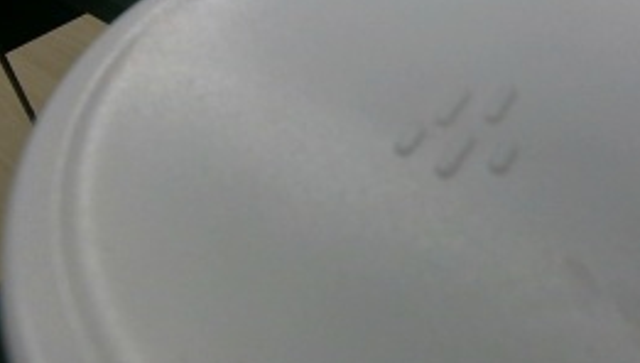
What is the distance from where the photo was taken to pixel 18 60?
0.522 meters

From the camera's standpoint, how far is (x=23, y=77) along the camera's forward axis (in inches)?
19.78

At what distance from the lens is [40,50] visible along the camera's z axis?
0.532 meters

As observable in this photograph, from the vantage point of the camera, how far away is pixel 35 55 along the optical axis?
0.526 m
